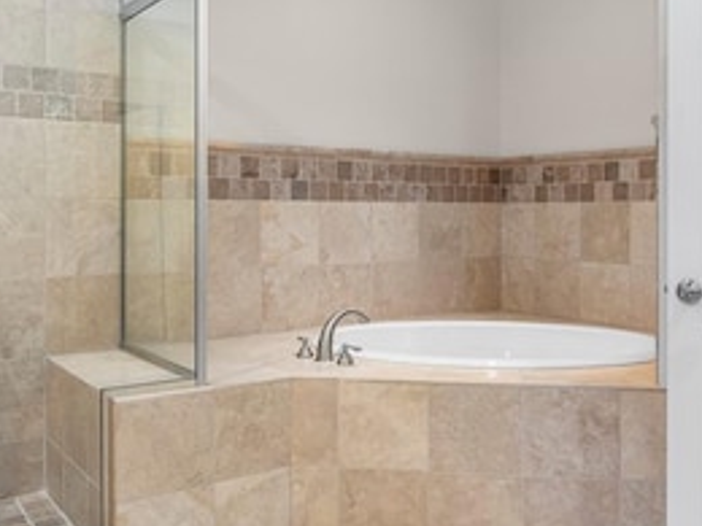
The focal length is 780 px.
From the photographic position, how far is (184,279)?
101 inches

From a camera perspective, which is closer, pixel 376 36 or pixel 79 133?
pixel 79 133

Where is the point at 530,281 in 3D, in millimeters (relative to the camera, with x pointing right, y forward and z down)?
(920, 3951, 87)

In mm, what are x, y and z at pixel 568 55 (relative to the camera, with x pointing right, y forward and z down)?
(1073, 3722, -1027)

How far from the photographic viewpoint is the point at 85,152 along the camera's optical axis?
2624 mm

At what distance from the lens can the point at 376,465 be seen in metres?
2.54

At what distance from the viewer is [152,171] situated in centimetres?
261

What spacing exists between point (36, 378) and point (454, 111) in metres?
2.36

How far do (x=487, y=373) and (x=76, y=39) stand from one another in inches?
67.7

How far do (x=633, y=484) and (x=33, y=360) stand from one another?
1.91 m

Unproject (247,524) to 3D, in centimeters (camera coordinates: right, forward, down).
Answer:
(-31, 249, 79)

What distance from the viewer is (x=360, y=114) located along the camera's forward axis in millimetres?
3670

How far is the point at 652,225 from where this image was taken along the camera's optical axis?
3347 millimetres

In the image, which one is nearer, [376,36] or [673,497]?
[673,497]

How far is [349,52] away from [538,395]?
194 cm

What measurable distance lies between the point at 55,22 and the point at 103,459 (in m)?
1.35

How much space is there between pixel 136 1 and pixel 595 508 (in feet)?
6.98

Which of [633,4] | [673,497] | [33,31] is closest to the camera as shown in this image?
[673,497]

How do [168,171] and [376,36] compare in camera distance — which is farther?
[376,36]

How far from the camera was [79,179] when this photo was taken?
2643 millimetres

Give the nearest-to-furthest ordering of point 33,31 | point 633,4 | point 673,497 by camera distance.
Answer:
point 673,497, point 33,31, point 633,4

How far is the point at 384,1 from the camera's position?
371cm

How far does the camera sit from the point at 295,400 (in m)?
2.58
